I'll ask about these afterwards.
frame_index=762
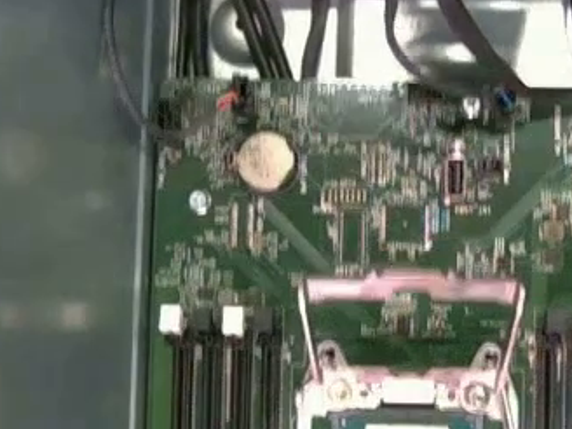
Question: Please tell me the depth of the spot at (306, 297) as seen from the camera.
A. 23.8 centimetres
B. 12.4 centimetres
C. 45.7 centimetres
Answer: A

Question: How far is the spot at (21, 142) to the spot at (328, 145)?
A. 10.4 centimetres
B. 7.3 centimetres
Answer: A

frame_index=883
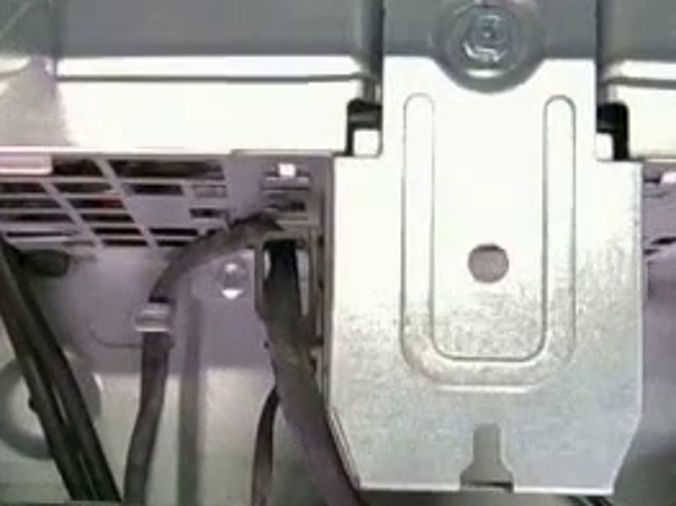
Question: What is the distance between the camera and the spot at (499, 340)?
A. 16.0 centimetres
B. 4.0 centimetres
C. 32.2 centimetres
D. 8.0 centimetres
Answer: A

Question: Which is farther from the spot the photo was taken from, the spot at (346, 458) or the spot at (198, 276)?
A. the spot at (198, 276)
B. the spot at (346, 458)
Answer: A

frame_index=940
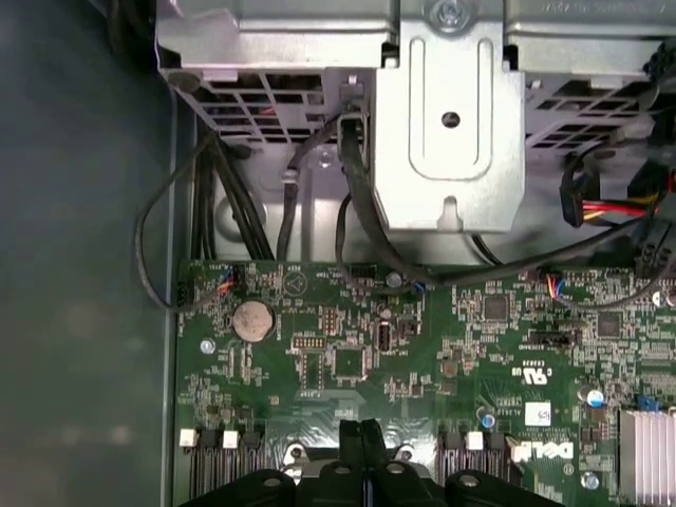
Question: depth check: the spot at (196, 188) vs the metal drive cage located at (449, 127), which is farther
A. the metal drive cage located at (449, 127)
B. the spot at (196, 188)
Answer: B

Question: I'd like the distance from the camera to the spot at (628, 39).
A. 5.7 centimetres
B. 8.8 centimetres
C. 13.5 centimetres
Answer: C

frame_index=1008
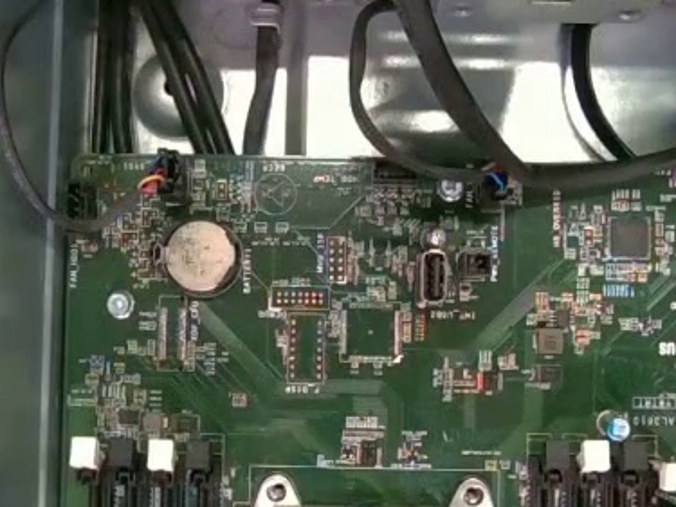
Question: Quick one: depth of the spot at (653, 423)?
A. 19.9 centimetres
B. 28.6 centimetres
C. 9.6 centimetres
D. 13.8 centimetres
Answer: A

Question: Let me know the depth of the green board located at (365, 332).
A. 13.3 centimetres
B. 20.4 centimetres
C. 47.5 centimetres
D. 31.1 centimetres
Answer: B

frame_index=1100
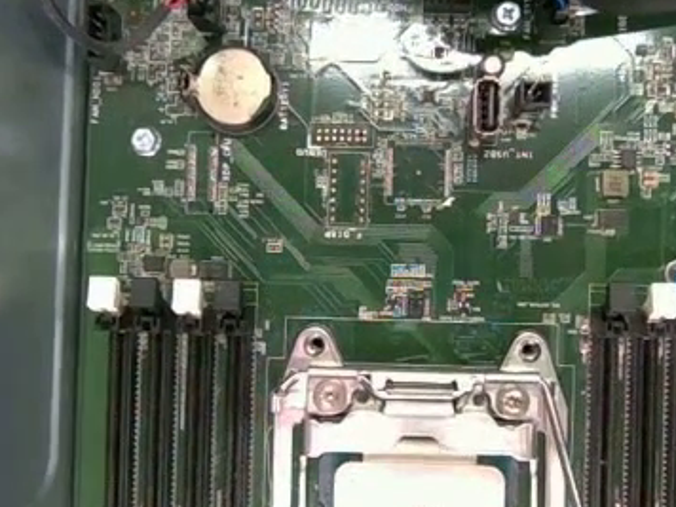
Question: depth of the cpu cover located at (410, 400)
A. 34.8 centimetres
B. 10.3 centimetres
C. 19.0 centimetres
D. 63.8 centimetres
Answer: C

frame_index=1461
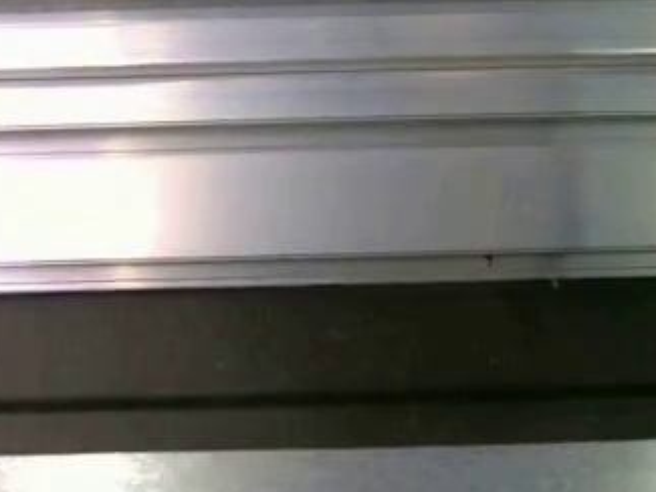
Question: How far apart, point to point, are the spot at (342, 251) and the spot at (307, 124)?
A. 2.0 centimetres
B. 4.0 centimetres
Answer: B

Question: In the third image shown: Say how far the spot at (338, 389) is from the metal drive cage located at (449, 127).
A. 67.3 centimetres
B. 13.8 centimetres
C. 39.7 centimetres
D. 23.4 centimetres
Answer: B

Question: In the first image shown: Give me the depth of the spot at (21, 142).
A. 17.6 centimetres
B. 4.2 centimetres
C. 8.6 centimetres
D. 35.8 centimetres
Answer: A

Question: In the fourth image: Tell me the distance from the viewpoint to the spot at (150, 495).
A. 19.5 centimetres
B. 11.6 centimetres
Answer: A

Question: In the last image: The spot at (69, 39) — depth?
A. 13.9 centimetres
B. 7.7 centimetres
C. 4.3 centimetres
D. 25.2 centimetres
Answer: D

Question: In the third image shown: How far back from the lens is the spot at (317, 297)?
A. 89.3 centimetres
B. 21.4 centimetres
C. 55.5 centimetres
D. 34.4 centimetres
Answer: B

